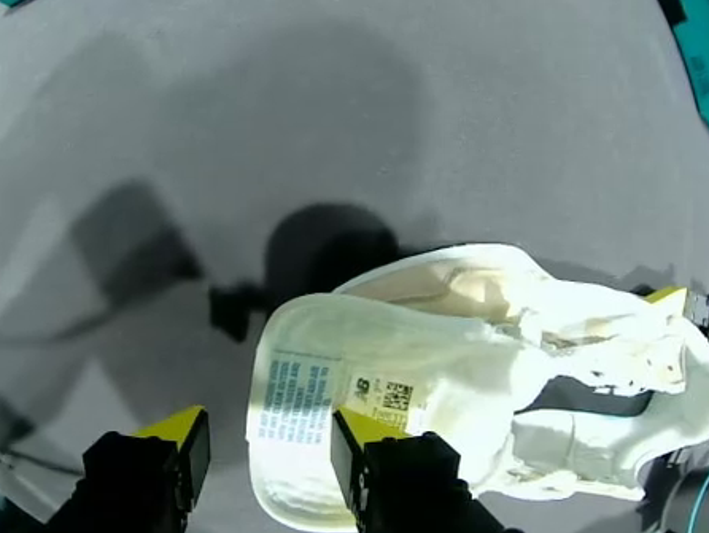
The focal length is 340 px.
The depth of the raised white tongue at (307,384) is 12.7 centimetres.
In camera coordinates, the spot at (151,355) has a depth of 17.4 centimetres.
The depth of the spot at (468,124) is 17.5 centimetres.
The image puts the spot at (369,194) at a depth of 17.5 centimetres.
